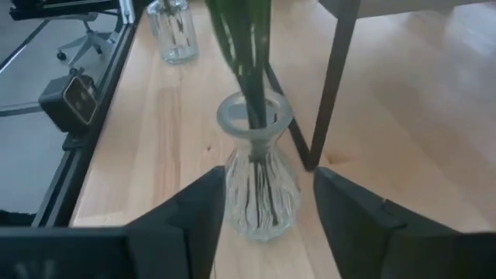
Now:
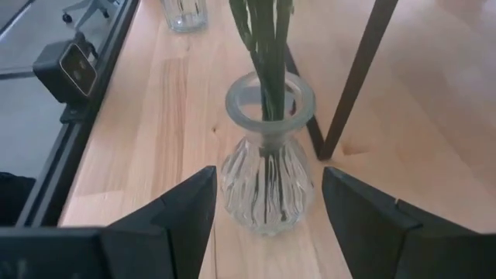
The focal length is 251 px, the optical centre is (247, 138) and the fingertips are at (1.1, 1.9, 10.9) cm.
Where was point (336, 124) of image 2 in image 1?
[317, 134]
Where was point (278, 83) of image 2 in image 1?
[259, 97]
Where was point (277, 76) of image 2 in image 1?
[258, 92]
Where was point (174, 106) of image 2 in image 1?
[170, 130]
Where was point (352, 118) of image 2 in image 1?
[332, 129]
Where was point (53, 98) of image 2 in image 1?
[56, 129]
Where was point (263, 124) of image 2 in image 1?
[250, 132]
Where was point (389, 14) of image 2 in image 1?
[349, 38]
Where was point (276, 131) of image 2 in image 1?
[261, 136]
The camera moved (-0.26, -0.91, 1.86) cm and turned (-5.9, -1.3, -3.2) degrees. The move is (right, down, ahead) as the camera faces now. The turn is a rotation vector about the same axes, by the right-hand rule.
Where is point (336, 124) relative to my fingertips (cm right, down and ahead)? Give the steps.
Same point in image 1: (317, 134)
Lens distortion: small
Without the rotation = (317, 134) rotated by (5.9, 1.3, 3.2) degrees = (324, 112)
Shift in x = 324 − 336 = -12 px
Pixels from centre = 324 − 247 = 77 px
Depth = (focal length × move right − pixels from centre × move ahead) ÷ shift = (251 × (-0.26) − 77 × 1.86) ÷ (-12) = (-65.26 − 143.22) ÷ (-12) = -208.48 ÷ (-12) = 17.4 cm
Right of the camera = (x − centre x) × depth ÷ focal length = (336 − 247) × 17.4 ÷ 251 = 6.2 cm
Down from the camera = (y − centre y) × depth ÷ focal length = (124 − 138) × 17.4 ÷ 251 = -1.0 cm
From the fingertips = (right, down, depth) − fingertips = (6.2, -1.0, 17.4) − (1.1, 1.9, 10.9) = (5.1, -2.9, 6.5) cm
Between the fingers? no
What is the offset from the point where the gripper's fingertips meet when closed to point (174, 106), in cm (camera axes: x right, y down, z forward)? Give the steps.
Same point in image 1: (170, 130)
Lens distortion: small
Without the rotation = (170, 130) rotated by (5.9, 1.3, 3.2) degrees = (177, 100)
Shift in y = 100 − 106 = -6 px, too small to triangulate
Estimated depth ≈ 26.0 cm
Right of the camera = (x − centre x) × depth ÷ focal length = (174 − 247) × 26.0 ÷ 251 = -7.6 cm
Down from the camera = (y − centre y) × depth ÷ focal length = (106 − 138) × 26.0 ÷ 251 = -3.3 cm
From the fingertips = (right, down, depth) − fingertips = (-7.6, -3.3, 26.0) − (1.1, 1.9, 10.9) = (-8.7, -5.2, 15.1) cm
Between the fingers? no
